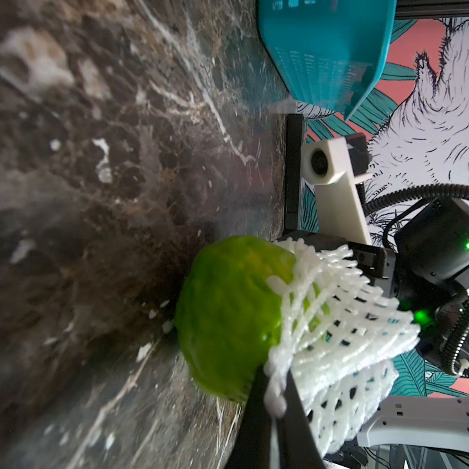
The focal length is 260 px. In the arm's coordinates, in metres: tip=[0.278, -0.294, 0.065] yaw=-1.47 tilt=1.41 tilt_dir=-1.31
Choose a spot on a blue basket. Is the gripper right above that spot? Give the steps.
Blue basket: at (326, 40)
Going straight down, the gripper lands at: (240, 372)
Offset right in the picture ≈ 0.175 m
Offset up in the picture ≈ 0.146 m
Picture right, in the arm's axes = (cos(yaw), sin(yaw)) = (cos(-1.47), sin(-1.47)) = (0.101, -0.995)
Picture up, in the arm's axes = (-sin(yaw), cos(yaw)) = (0.995, 0.101)
Move = offset right · picture right + offset up · picture up = 0.175 · (0.101, -0.995) + 0.146 · (0.995, 0.101) = (0.163, -0.159) m
Target = tip + move = (0.278, -0.294) + (0.163, -0.159) = (0.441, -0.453) m
Length of the move = √(0.163² + (-0.159)²) = 0.228 m
Lined up (within 0.02 m)? 0.228 ≥ 0.02, so no
